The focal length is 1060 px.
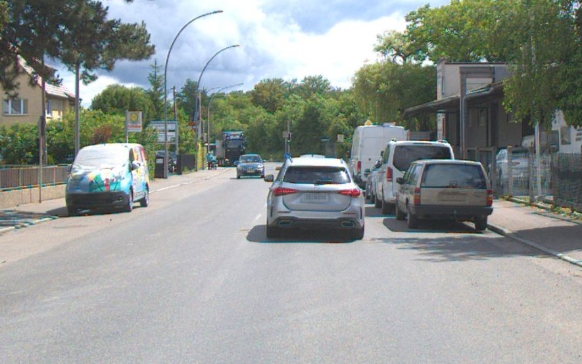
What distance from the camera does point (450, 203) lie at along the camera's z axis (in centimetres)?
2199

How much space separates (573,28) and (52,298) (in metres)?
12.4

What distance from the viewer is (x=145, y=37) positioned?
94.8ft

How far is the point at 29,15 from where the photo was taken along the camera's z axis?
29000mm

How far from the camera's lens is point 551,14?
65.8 feet

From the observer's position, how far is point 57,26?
27.1m

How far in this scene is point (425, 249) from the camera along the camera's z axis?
17.5 m

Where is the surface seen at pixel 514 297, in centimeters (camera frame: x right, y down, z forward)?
(247, 122, 1167)

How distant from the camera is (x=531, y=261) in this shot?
15872 mm

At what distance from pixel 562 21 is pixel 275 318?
11972 mm

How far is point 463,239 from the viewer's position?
1982 cm

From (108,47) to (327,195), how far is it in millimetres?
11779

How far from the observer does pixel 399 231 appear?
21.7 meters

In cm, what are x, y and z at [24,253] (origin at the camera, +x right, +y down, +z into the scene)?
(-434, 110, 1747)

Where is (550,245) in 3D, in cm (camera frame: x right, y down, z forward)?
(453, 105, 1845)
